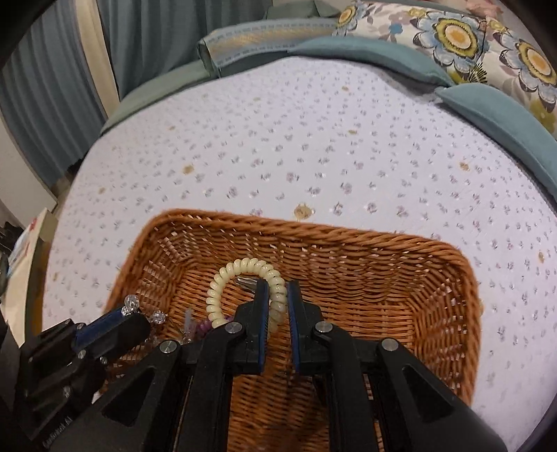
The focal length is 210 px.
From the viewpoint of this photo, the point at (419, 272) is 13.8 centimeters away.
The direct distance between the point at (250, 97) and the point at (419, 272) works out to 53.3 centimeters.
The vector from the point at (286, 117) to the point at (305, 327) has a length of 39.0 centimeters.
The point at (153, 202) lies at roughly 28.6 centimeters from the camera.
